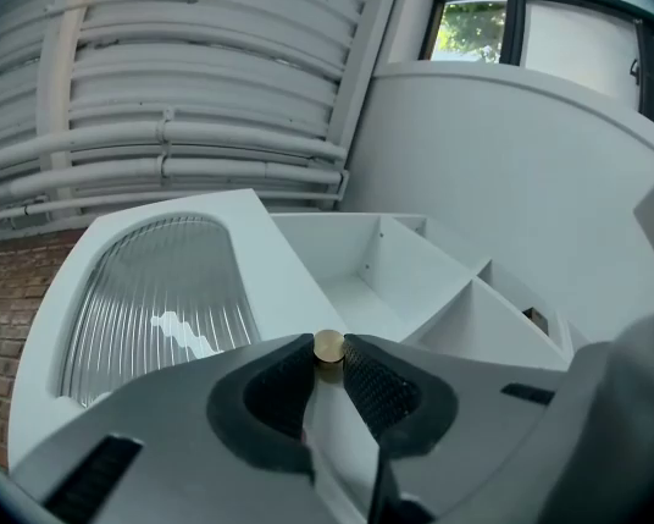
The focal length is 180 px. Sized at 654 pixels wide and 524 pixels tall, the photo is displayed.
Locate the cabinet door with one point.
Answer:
(158,301)

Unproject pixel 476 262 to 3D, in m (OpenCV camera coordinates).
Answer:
(0.532, 0.010, 0.553)

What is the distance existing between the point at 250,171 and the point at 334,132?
760mm

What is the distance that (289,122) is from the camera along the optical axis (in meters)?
1.050

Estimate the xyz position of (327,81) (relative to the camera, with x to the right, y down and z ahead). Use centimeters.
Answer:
(0.5, -129.5, 96.8)

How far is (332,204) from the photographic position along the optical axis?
55.56 inches

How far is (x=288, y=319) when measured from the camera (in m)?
0.136

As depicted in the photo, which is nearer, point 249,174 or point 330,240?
point 330,240

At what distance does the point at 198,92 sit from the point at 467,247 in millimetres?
1537

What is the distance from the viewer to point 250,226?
0.653 feet

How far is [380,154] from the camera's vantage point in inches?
40.12

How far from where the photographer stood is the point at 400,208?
97.2cm

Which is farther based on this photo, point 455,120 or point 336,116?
point 336,116

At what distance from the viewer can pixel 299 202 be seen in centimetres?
122.8

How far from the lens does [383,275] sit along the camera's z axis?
1.913 feet

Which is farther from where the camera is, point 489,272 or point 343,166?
point 343,166

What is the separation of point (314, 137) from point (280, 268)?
1427mm

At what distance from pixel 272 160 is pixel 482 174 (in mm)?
1210
